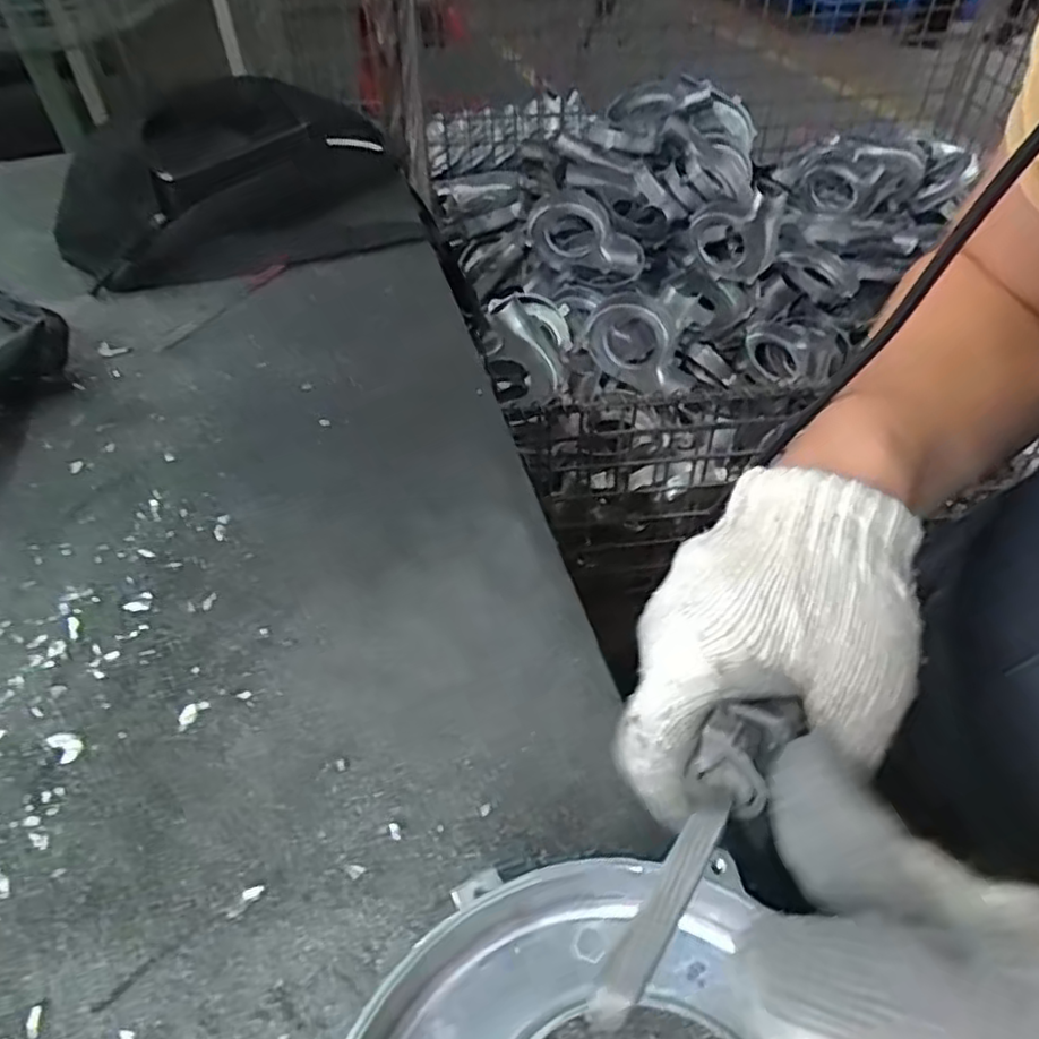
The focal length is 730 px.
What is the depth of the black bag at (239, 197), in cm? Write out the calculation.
Edges: (54, 224), (395, 160)
Real size ≈ 27.7 cm
Size in pixels = √((395 − 54)² + (224 − 160)²) = 347 px
Depth = focal length × real size ÷ size in pixels = 730 × 27.7 ÷ 347 = 58.3 cm
